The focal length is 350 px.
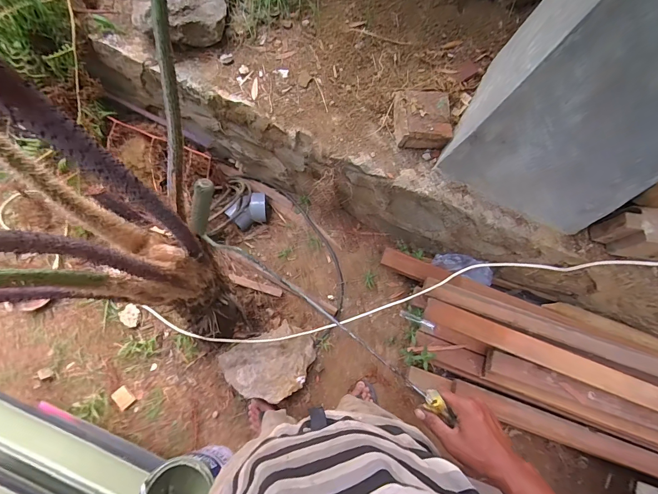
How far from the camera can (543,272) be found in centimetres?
115.7

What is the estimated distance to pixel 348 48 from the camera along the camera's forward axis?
117.2 centimetres

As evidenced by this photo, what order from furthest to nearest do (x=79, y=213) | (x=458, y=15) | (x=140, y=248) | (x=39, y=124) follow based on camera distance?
(x=458, y=15), (x=140, y=248), (x=79, y=213), (x=39, y=124)

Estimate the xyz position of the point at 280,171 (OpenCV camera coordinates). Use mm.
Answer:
(-186, -295, 1357)

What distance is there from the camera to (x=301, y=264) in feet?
4.590

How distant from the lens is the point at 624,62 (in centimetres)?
61.6

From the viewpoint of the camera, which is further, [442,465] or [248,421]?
[248,421]

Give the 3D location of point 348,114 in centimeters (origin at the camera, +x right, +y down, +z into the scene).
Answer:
(6.3, -43.2, 112.5)

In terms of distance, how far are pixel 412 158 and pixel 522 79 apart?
15.72 inches

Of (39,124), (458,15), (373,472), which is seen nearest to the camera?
(39,124)

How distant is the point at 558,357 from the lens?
1.135 m

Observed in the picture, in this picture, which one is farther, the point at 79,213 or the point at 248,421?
the point at 248,421

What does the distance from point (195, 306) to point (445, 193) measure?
0.824 m

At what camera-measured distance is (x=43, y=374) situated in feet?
4.231

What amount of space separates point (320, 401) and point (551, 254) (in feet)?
3.083

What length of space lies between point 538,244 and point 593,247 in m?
0.151

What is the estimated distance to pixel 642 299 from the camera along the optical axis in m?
1.164

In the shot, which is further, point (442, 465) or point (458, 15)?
point (458, 15)

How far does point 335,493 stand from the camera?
29.9 centimetres

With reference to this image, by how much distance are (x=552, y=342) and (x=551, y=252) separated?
0.305m

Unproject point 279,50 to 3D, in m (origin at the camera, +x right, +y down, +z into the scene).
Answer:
(-0.169, -0.670, 1.179)

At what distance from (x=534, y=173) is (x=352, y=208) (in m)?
0.656

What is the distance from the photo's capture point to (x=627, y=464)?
1.239 meters
